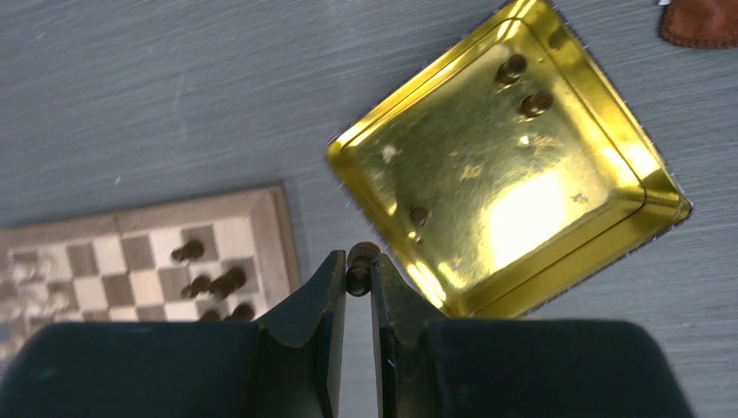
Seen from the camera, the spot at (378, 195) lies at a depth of 30 cm.
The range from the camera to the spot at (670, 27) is 25 cm.
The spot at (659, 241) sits 28 cm from the camera.
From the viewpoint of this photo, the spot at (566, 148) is 28 cm away.
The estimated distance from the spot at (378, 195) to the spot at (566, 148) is 14 cm.
